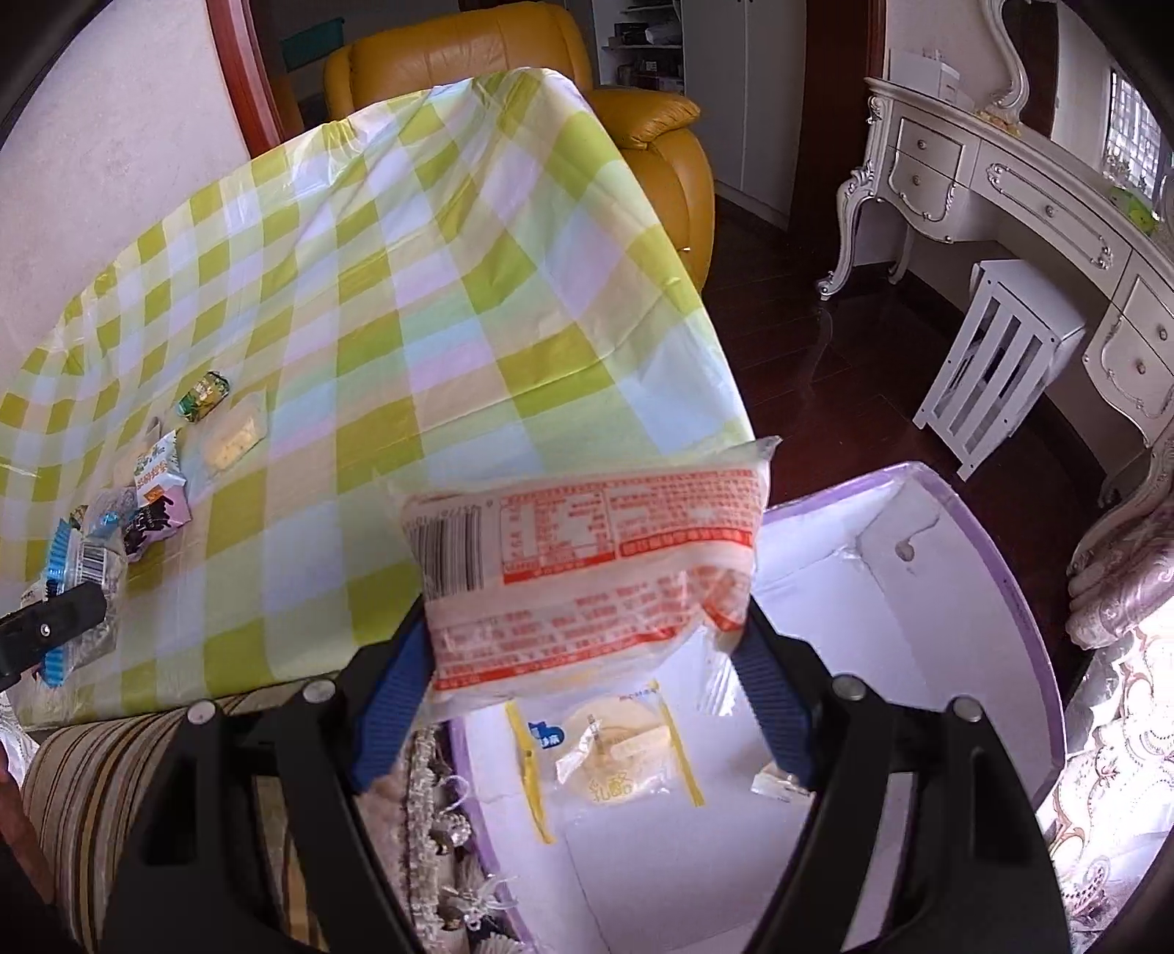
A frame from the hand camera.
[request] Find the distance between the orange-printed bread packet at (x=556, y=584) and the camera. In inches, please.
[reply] about 3.9 inches
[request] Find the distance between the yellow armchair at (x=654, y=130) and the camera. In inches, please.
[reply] about 31.6 inches
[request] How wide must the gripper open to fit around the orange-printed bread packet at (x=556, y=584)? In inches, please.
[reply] about 2.0 inches
